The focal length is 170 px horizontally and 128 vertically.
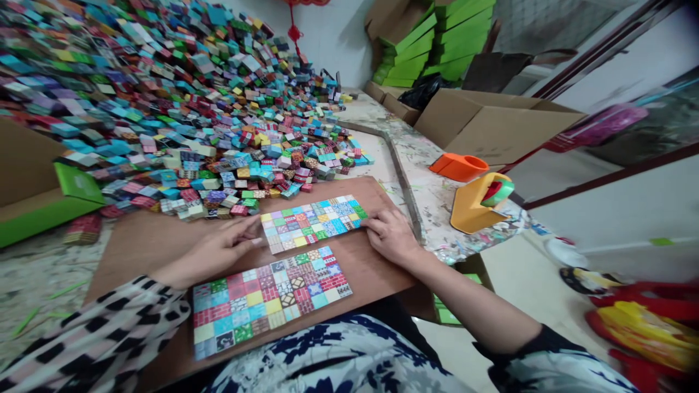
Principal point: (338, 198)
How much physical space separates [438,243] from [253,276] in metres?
0.37

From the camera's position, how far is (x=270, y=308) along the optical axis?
239 millimetres

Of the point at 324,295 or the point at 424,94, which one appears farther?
the point at 424,94

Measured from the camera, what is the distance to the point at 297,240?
31.0 centimetres

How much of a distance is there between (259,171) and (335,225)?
20.1 cm

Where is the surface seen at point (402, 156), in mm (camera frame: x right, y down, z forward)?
(216, -190, 591)

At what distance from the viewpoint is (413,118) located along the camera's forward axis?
2.615 feet

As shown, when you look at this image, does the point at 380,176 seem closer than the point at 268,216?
No

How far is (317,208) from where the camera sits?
0.36 meters

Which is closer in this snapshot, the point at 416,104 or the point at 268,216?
the point at 268,216

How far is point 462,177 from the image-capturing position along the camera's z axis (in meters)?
0.53

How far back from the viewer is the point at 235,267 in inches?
9.85

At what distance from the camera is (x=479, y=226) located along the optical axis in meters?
0.38

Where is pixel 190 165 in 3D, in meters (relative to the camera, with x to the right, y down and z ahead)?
(-0.272, -0.080, 0.316)

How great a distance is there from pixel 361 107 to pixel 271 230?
85.8 centimetres

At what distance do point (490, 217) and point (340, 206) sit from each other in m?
0.32

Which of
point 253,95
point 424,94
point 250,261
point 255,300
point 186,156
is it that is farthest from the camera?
point 424,94

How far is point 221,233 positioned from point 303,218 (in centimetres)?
13.6

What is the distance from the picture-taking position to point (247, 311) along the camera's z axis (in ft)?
0.77

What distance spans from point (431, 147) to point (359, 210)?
1.715 ft

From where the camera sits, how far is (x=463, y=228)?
0.40m

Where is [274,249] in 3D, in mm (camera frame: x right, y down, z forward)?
(-109, 114, 292)

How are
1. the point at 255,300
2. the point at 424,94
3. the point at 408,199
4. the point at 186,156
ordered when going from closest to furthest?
the point at 255,300, the point at 186,156, the point at 408,199, the point at 424,94
